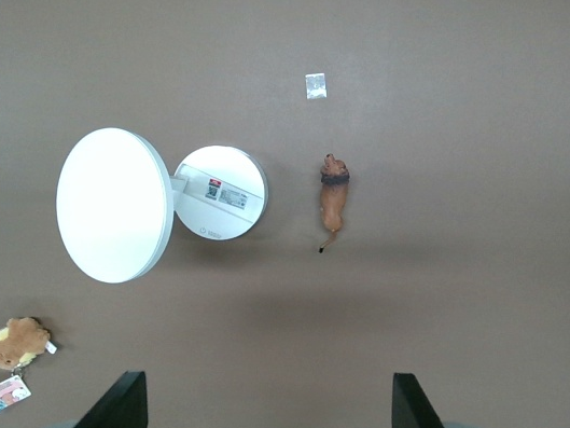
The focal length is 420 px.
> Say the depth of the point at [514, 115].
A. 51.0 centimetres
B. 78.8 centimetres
A
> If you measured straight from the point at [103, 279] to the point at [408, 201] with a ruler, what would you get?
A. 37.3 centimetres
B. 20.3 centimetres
A
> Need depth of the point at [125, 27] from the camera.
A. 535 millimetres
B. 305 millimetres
A
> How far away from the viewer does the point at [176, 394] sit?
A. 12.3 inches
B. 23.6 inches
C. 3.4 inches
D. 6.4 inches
B
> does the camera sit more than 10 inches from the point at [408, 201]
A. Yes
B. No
A
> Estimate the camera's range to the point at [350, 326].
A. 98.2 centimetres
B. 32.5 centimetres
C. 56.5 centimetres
C
